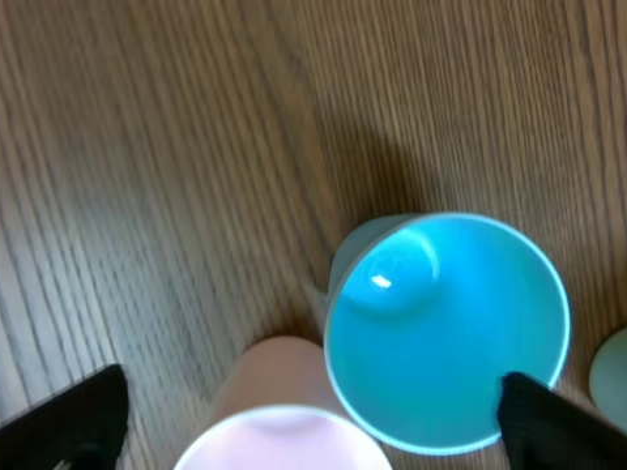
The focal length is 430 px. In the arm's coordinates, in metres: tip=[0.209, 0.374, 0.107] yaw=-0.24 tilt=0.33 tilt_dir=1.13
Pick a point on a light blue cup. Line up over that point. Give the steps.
Light blue cup: pixel (448, 307)
Spot straight below the gripper: (301, 274)
Error right in the image ~ 0.066 m
Error up in the image ~ -0.011 m
Image right, in the arm's axes = (cos(yaw), sin(yaw)) = (cos(-0.24), sin(-0.24)) = (0.971, -0.238)
Image up, in the arm's axes = (-sin(yaw), cos(yaw)) = (0.238, 0.971)
Move = error right * image right + error up * image up = 0.066 * (0.971, -0.238) + (-0.011) * (0.238, 0.971) = (0.061, -0.026) m
Target = tip + move = (0.209, 0.374) + (0.061, -0.026) = (0.270, 0.348) m
Length of the move = sqrt(0.061**2 + (-0.026)**2) = 0.066 m
Lined up already (within 0.02 m)? 0.066 >= 0.02, so no
